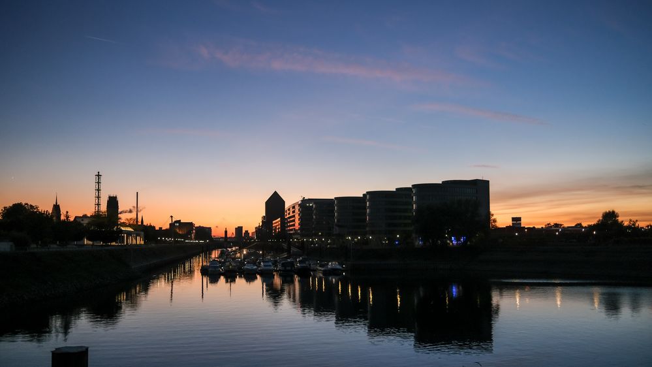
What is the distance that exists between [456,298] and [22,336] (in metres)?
55.7

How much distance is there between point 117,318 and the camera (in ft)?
182

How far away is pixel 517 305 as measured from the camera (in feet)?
219

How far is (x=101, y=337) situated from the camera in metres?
44.2

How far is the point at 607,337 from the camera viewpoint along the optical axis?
4581cm

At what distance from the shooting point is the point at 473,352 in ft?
129

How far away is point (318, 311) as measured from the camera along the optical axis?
6247 centimetres

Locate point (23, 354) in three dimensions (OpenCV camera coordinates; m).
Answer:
(-21.50, 12.14, 37.41)

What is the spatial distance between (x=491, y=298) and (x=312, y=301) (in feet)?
85.7

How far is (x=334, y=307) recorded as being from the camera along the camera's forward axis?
67.5m

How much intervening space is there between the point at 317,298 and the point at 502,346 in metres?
38.8

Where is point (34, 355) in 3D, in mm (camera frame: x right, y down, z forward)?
(-20522, 12125, 37062)

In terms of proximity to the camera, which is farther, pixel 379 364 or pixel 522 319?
pixel 522 319

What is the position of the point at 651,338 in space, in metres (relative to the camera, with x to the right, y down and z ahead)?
(28.07, 13.36, 45.31)

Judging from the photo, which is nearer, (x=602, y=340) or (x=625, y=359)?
(x=625, y=359)

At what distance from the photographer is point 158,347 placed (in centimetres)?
3991

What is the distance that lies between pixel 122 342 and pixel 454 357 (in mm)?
25800

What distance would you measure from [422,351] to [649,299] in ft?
160

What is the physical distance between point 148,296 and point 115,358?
4468 centimetres

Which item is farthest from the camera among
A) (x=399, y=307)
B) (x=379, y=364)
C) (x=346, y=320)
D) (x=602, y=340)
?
(x=399, y=307)

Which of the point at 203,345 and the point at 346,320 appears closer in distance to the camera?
the point at 203,345

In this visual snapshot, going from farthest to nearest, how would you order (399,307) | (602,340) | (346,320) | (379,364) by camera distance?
(399,307) > (346,320) > (602,340) > (379,364)

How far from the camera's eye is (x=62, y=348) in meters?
19.3
